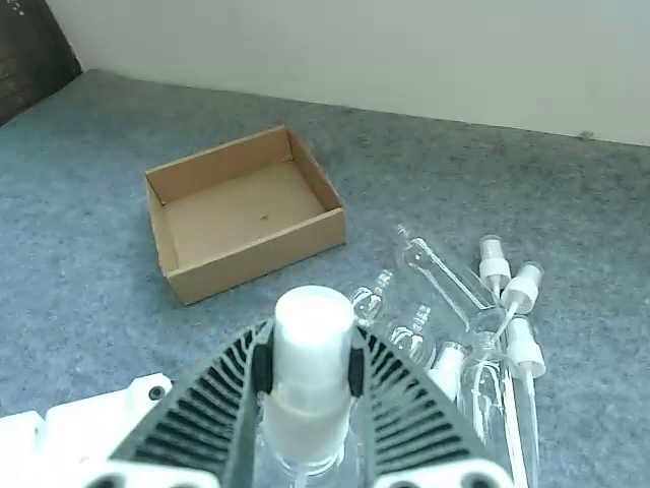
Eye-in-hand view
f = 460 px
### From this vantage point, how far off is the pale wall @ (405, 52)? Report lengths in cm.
47.4

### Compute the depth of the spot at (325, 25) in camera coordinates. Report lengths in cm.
48.9

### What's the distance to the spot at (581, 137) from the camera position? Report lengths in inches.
17.9

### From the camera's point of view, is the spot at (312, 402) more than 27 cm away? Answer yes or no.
no

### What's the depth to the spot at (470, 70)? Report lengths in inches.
18.1

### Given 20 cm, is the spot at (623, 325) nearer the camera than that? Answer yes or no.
no

